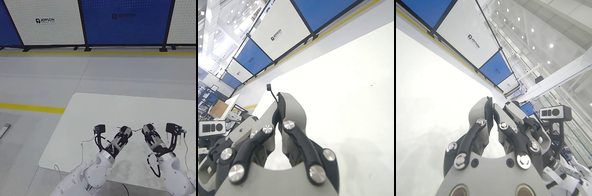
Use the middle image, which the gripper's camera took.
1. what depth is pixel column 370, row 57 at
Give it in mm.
305 millimetres
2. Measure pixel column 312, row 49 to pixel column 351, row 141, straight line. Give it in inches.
86.6 inches
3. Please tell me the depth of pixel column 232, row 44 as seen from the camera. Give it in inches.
182.0 inches
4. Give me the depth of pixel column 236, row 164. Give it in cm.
5.9 centimetres
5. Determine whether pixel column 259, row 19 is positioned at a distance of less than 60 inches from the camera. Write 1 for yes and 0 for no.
0
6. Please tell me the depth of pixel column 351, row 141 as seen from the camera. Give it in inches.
8.5 inches
